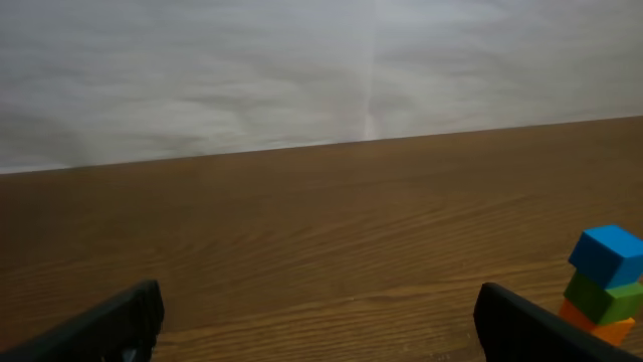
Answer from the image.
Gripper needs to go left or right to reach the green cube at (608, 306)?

Right, no doubt.

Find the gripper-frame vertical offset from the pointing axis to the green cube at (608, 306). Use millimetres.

The gripper's vertical error to the green cube at (608, 306), expressed in its own frame, is 88mm down.

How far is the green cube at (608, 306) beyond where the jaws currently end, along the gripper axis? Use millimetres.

Approximately 90mm.

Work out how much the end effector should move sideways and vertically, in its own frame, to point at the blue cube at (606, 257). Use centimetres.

To line the gripper up with the blue cube at (606, 257) in its own frame, it should move 17.8cm to the right and 6.0cm down.

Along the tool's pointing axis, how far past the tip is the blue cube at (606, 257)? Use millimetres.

Approx. 102mm.

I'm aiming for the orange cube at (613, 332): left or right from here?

right

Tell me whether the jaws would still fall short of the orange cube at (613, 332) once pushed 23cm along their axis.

No

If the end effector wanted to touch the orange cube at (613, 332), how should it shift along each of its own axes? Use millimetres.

It's 197mm to the right, 115mm down and 93mm forward.

